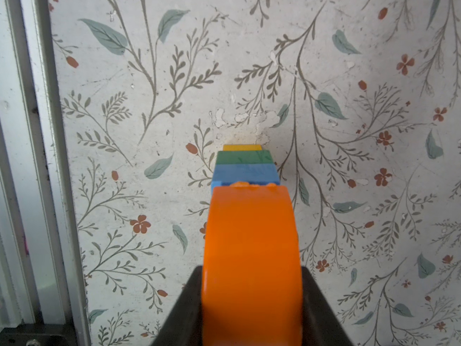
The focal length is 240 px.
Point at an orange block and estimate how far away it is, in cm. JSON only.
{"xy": [252, 294], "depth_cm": 7.6}
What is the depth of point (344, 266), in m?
0.252
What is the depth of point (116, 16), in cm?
16.9
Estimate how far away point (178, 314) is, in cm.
6.9
